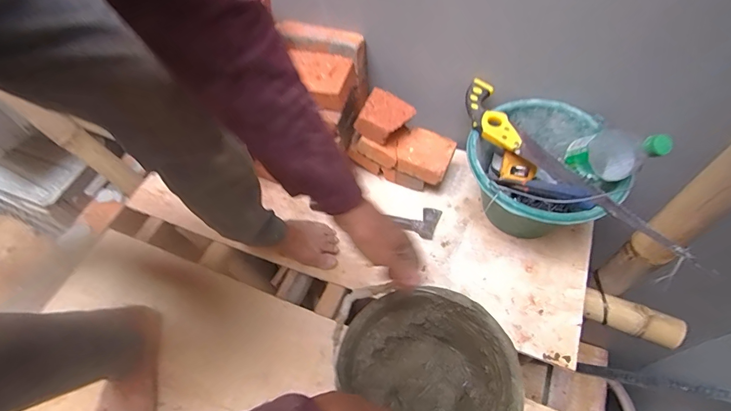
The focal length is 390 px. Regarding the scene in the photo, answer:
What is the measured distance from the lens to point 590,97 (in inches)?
28.26

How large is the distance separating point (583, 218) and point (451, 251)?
0.836 feet

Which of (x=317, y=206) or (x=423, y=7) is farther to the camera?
(x=317, y=206)

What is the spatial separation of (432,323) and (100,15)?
1.861ft

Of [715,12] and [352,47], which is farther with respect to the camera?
[352,47]

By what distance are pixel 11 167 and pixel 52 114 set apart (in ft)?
1.667

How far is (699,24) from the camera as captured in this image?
1.634 feet

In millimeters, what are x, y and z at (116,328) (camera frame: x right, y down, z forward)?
(-409, 203, 648)

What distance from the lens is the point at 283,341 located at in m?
0.734

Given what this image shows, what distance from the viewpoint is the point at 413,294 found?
1.951 feet

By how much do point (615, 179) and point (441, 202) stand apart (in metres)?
0.335

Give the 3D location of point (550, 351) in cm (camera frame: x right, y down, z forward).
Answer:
(32.9, 25.9, 68.5)

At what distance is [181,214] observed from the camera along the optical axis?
35.72 inches

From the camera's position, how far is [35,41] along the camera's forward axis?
352mm

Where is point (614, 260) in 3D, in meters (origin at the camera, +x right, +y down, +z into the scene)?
(0.496, 0.109, 0.769)

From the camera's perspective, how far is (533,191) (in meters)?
0.691

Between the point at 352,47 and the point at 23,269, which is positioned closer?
the point at 352,47

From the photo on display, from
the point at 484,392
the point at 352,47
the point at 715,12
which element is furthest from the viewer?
the point at 352,47

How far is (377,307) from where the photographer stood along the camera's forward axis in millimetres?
585

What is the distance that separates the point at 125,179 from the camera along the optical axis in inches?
40.10

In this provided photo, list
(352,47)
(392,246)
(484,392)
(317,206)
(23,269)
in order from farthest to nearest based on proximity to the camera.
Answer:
(23,269)
(317,206)
(352,47)
(484,392)
(392,246)

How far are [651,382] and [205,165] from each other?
1.333 m

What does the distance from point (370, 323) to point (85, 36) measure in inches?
19.13
